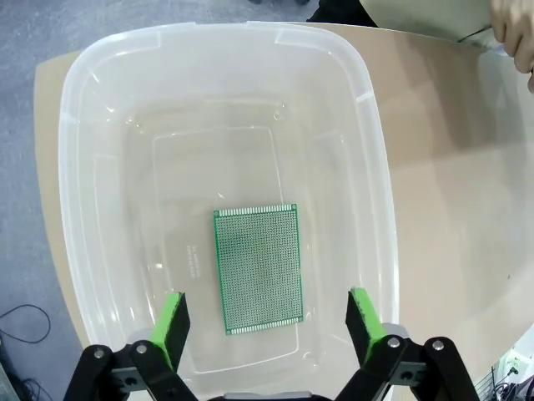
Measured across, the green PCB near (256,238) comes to 7.8 centimeters.
